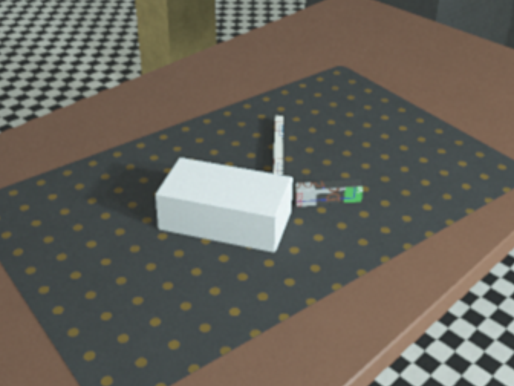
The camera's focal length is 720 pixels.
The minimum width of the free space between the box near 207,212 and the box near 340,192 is 0.011 m.
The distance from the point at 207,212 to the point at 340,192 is 0.148 m.
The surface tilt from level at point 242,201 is 1°.
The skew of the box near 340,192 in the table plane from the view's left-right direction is 7°.
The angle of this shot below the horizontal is 38°.
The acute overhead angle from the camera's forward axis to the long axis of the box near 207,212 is 75°.
